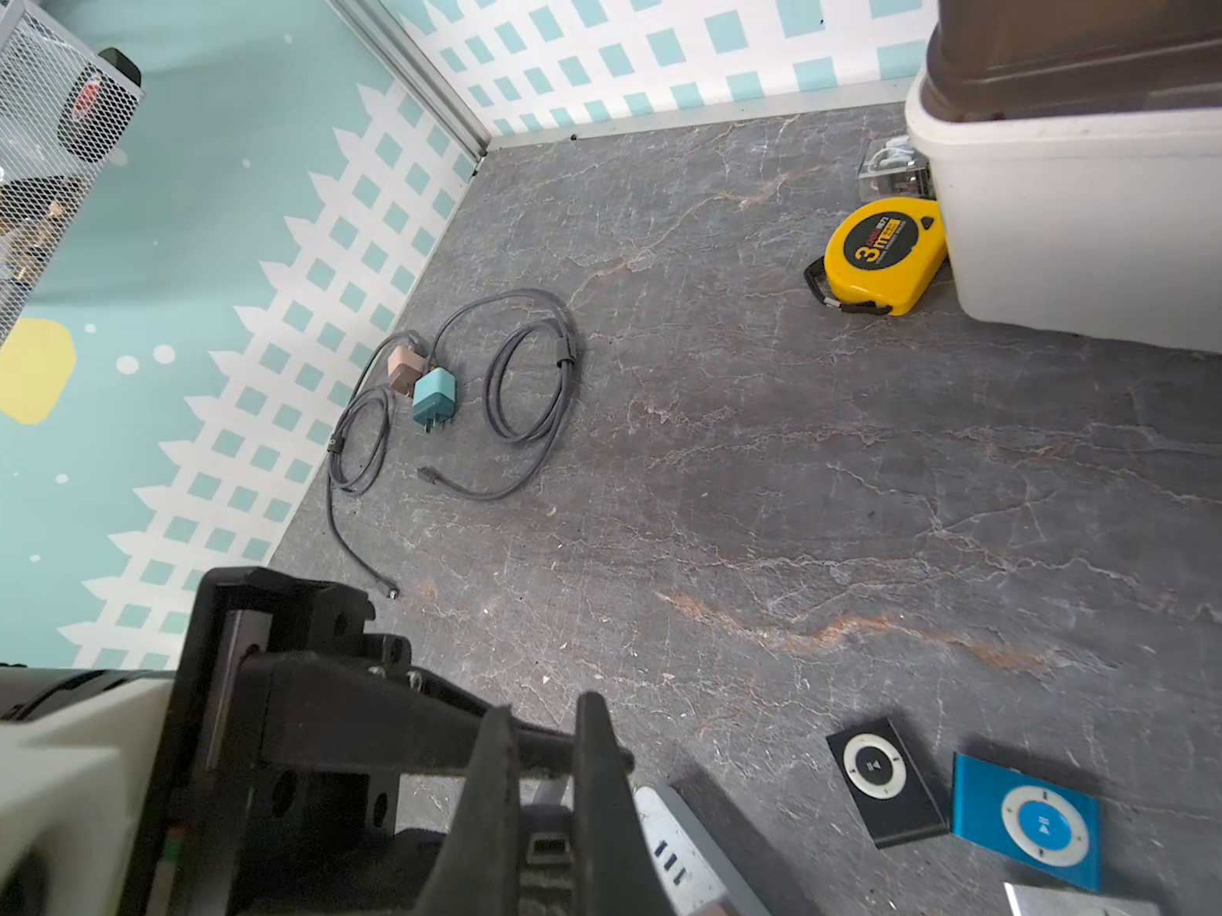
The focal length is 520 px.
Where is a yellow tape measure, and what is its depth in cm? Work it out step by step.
Position in the image: (884, 254)
Opposite edges: (842, 223), (925, 288)
Size in the image = √((925 − 842)² + (288 − 223)²) = 105 px
Physical size ≈ 5.8 cm
Depth = focal length × physical size ÷ size in the image = 520 × 5.8 ÷ 105 = 28.7 cm
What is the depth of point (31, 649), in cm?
61.8
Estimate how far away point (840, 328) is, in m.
0.313
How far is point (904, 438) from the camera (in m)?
0.271
